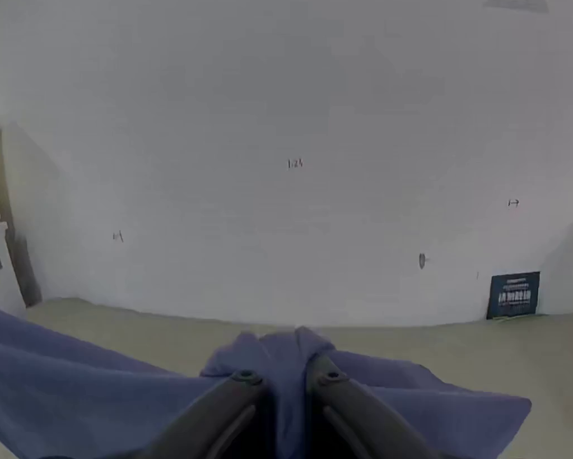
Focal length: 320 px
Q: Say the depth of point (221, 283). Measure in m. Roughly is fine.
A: 0.98 metres
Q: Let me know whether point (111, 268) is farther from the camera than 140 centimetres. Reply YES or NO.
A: NO
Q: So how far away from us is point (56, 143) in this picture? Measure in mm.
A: 993 millimetres
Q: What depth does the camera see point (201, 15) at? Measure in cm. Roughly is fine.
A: 78 centimetres
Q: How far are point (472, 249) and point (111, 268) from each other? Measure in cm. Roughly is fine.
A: 121 centimetres
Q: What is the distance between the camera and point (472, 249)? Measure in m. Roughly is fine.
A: 0.81 metres
